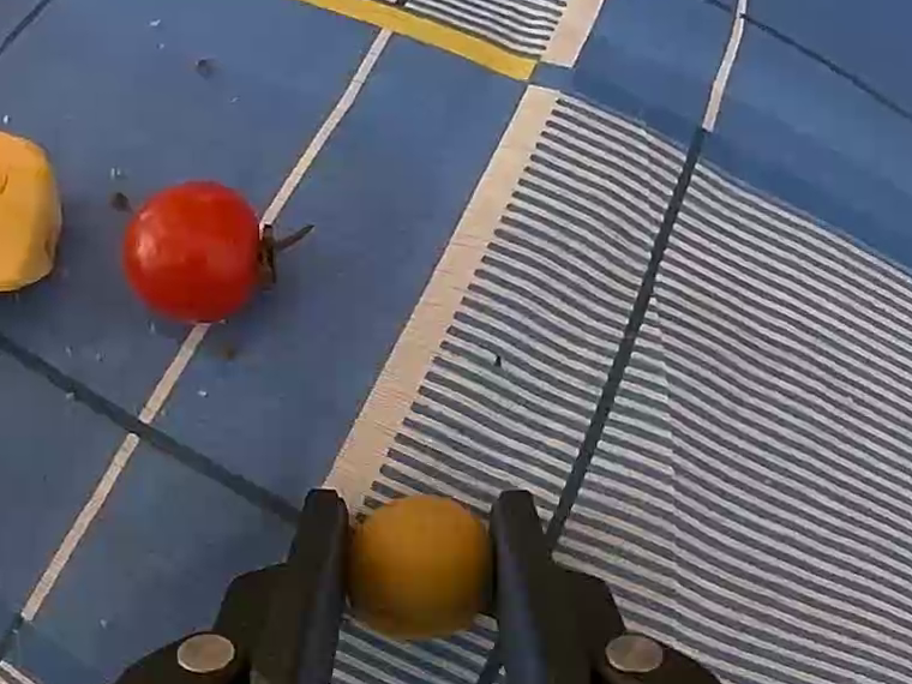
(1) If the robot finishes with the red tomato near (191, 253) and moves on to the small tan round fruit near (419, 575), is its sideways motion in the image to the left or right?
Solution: right
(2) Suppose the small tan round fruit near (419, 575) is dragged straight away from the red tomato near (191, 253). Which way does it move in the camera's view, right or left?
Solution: right
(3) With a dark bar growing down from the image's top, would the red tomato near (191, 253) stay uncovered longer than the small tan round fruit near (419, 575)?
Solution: no
